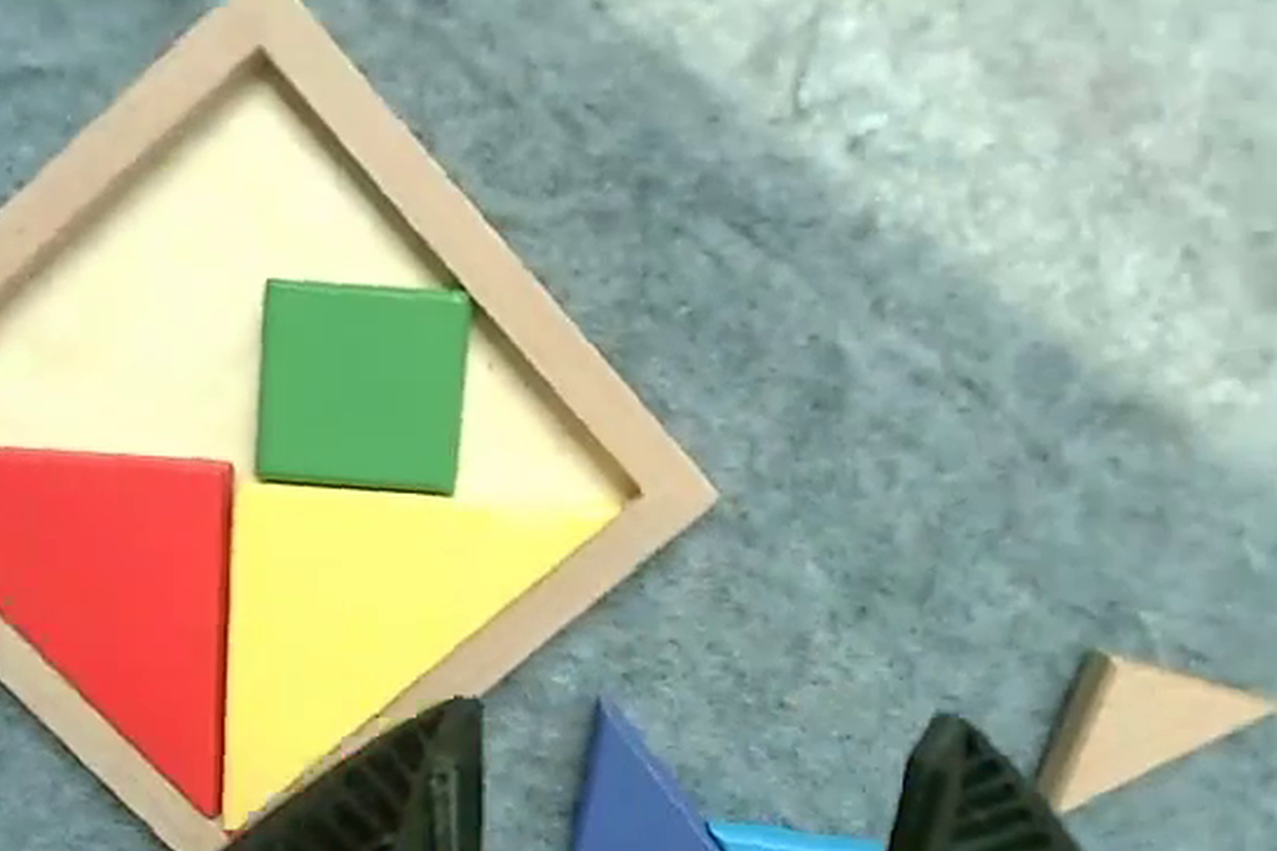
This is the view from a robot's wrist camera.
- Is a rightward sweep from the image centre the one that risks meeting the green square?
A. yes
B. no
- B
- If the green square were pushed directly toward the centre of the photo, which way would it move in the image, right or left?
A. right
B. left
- A
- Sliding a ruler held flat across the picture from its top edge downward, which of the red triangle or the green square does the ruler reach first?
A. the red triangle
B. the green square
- B
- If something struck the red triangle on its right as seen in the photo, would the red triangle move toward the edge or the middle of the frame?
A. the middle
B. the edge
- B
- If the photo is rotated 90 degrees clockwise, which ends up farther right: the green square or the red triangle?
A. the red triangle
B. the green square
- B
